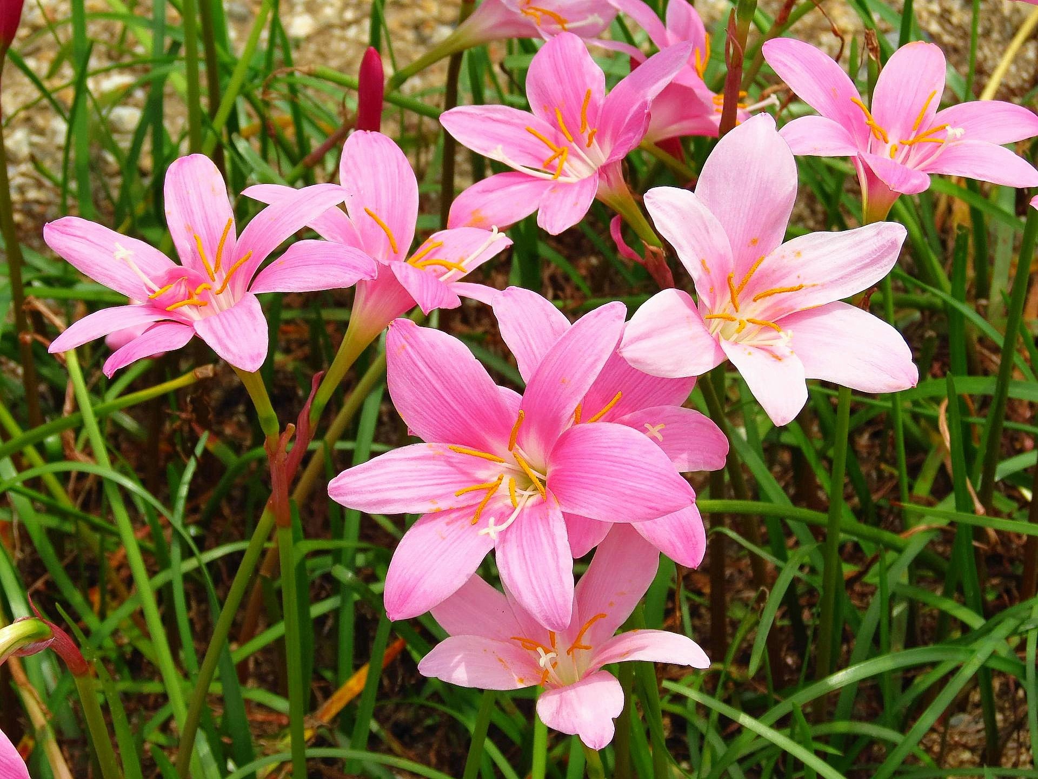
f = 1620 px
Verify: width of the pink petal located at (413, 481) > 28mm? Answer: no
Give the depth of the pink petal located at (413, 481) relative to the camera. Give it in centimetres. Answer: Maybe 31.8cm.
